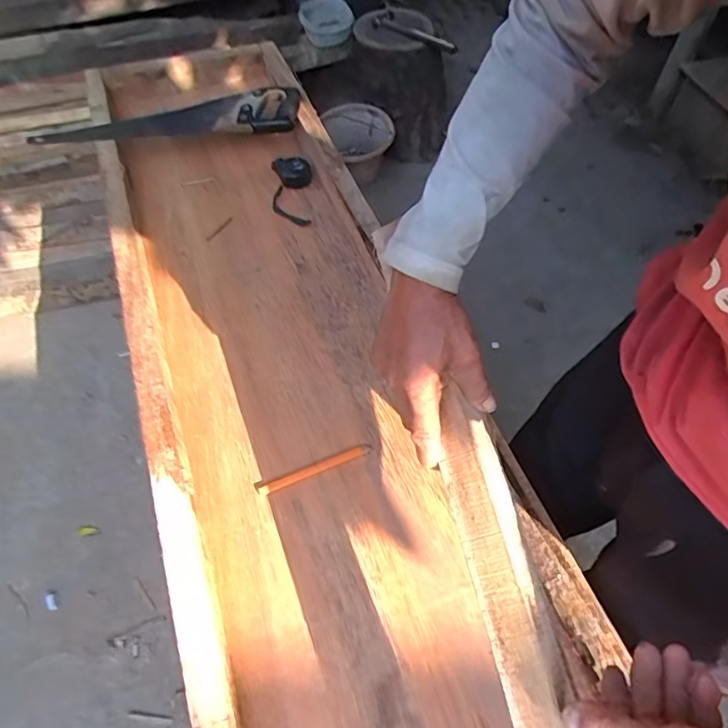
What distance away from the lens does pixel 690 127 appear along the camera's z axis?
181.4 cm

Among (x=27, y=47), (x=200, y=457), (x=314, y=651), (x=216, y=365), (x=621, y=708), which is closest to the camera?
(x=621, y=708)

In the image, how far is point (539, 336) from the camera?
1427mm

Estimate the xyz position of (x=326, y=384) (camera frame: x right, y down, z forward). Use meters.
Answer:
(-0.054, 0.029, 0.765)

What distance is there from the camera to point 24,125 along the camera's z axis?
1.614 metres

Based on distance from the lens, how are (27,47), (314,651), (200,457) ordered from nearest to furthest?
(314,651), (200,457), (27,47)

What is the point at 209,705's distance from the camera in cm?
50.3

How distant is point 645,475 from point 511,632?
0.556ft

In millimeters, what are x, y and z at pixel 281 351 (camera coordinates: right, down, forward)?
(-122, -19, 794)

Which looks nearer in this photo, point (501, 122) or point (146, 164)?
point (501, 122)

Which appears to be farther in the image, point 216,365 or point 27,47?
point 27,47

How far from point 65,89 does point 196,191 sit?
1.010m

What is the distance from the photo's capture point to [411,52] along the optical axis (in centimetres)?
167.8

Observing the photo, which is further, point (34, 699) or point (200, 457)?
point (34, 699)

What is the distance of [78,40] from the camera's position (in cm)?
182.6

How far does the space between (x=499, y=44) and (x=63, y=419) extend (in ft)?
4.264

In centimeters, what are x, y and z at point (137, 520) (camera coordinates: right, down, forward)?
(-49.8, 34.4, 118.6)

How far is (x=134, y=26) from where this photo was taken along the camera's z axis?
183.3cm

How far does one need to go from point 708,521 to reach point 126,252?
2.619ft

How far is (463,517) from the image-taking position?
42.7 cm

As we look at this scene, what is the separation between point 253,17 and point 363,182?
0.751 m

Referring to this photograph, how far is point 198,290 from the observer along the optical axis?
86.0 centimetres

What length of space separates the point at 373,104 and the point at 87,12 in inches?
40.69
